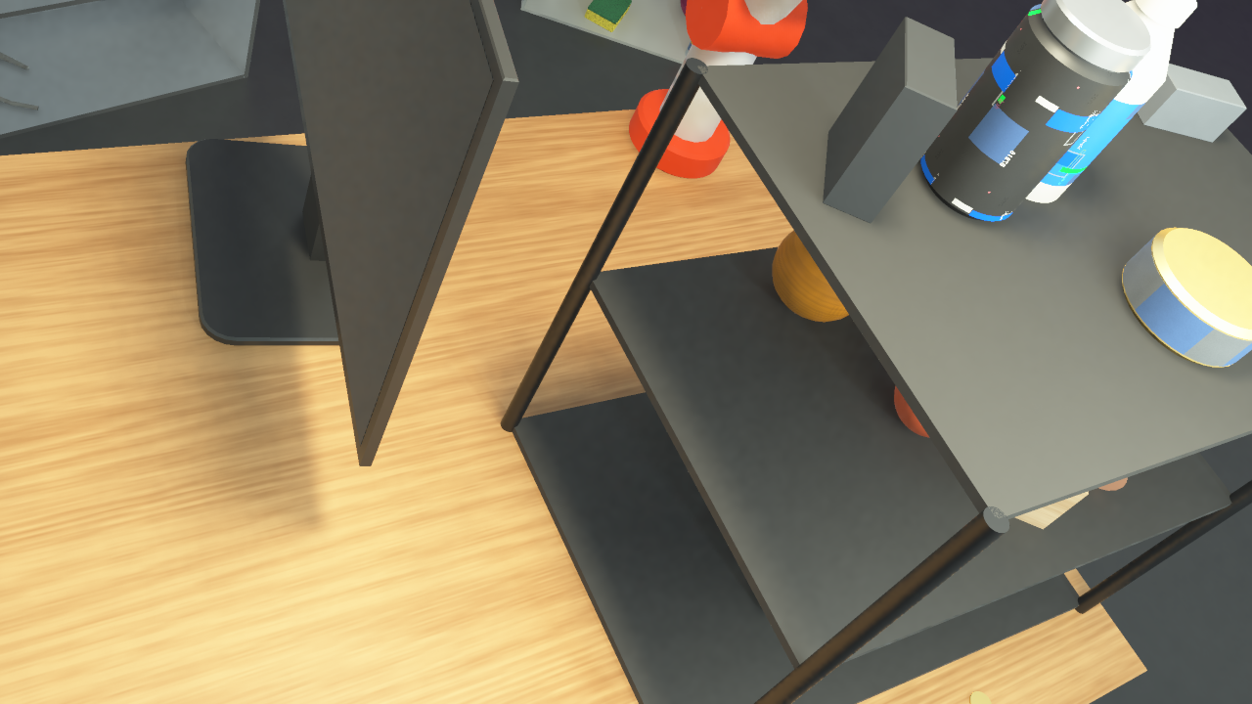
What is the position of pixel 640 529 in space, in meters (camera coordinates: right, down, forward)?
(0.011, 0.143, 0.932)

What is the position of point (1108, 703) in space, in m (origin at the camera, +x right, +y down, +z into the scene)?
(0.792, 0.577, 1.904)

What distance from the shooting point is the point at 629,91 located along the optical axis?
2.43m

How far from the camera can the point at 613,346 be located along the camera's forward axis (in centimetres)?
105.0

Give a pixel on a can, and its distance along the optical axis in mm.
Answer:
[1192,296], 655 mm

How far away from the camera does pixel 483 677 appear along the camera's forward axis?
0.82 metres

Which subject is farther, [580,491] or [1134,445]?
[580,491]

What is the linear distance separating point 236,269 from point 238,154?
0.431ft

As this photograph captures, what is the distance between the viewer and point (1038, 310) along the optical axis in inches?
25.75

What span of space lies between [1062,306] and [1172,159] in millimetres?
236

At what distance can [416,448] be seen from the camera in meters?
0.91

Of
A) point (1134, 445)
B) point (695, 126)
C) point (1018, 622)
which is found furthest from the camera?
point (695, 126)

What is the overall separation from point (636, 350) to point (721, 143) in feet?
1.67

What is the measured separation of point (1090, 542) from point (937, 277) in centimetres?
31.1

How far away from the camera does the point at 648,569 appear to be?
0.91 metres

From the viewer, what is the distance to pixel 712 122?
3.947ft

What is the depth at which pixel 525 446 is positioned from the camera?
3.083ft

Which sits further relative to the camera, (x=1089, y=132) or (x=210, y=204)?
(x=210, y=204)
